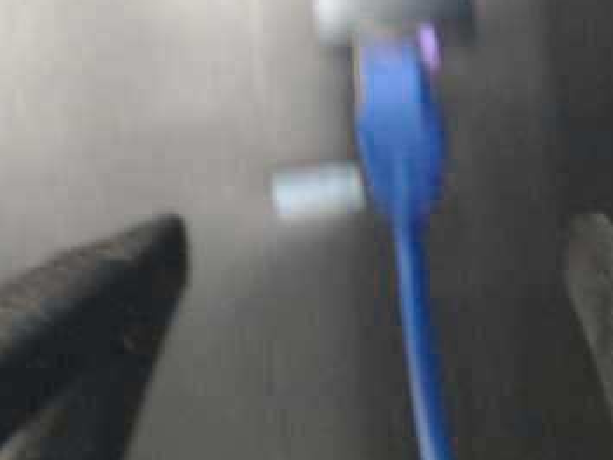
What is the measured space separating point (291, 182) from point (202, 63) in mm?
33

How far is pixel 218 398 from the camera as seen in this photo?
9.04 inches

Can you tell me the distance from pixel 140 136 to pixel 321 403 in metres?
0.07

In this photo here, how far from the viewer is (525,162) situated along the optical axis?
0.741 feet

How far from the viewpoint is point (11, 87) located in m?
0.25

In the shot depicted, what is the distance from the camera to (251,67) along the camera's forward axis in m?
0.24

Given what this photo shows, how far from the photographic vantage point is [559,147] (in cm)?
22.5

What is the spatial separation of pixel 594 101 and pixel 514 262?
0.04 metres

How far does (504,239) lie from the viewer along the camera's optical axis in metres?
0.22

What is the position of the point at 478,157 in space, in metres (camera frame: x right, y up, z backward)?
(0.035, 0.015, -0.228)

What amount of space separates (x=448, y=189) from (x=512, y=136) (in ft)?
0.06

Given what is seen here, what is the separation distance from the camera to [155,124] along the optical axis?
242 millimetres

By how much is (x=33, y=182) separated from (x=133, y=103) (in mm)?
27

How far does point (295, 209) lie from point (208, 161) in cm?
2.2

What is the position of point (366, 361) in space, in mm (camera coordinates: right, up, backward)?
(12, -26, -226)

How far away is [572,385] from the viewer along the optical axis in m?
0.22

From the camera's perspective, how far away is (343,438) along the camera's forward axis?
0.22m

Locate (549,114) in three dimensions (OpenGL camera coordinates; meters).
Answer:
(0.049, 0.024, -0.226)
